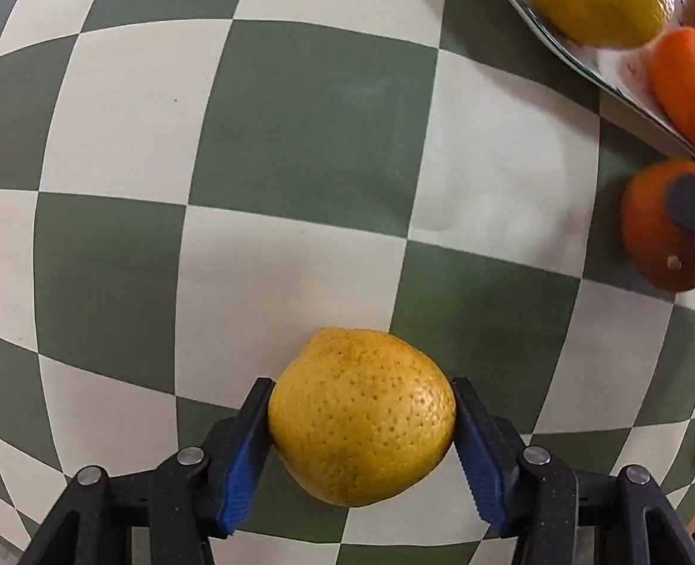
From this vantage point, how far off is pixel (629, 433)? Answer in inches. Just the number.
6
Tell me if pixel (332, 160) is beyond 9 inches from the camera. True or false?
false
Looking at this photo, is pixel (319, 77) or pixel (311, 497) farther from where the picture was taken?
pixel (311, 497)
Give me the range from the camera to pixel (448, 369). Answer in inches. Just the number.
5
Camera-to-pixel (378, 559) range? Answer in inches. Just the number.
6
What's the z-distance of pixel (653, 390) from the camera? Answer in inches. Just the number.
6
